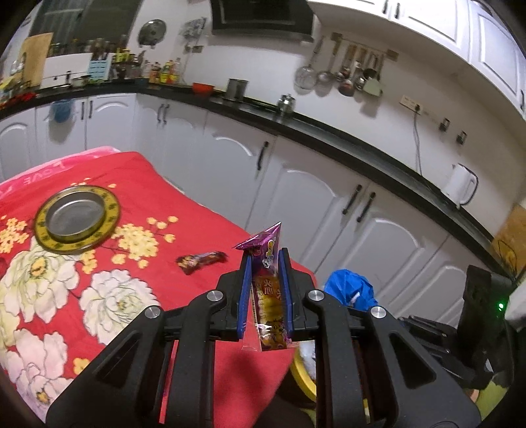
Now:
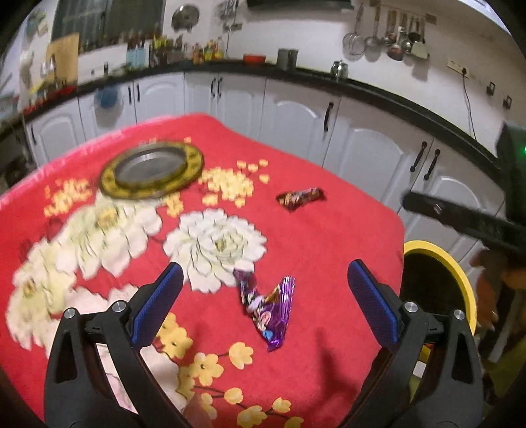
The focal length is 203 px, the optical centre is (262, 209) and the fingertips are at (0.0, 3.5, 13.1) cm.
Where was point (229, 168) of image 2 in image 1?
[140, 226]
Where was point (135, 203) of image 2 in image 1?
[59, 255]
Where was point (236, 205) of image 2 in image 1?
[139, 267]
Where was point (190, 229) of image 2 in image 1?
[99, 288]
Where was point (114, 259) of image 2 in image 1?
[44, 308]
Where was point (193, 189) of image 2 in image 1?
[106, 246]
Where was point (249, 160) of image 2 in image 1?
[159, 217]
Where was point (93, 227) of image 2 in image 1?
[28, 276]
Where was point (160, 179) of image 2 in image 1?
[81, 232]
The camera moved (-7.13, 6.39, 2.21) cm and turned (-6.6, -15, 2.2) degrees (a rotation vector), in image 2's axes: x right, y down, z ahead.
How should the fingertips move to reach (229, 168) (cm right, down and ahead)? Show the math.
Same point in image 1: (140, 226)
Lens distortion: too large to triangulate
Depth by eye ~ 33.6 cm
Right of the camera ~ -5.6 cm
Down from the camera ~ -6.9 cm
From the fingertips = (right, down, depth) - fingertips = (-5.6, -6.9, 33.6) - (0.0, 3.5, 13.1) = (-5.6, -10.4, 20.5) cm
Is that point where the fingertips would close? no
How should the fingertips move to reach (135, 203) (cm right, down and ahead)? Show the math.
Same point in image 1: (59, 255)
Lens distortion: too large to triangulate
Depth by eye ~ 23.8 cm
Right of the camera ~ -17.5 cm
Down from the camera ~ -0.9 cm
From the fingertips = (right, down, depth) - fingertips = (-17.5, -0.9, 23.8) - (0.0, 3.5, 13.1) = (-17.5, -4.4, 10.7) cm
Is that point where the fingertips would close? no
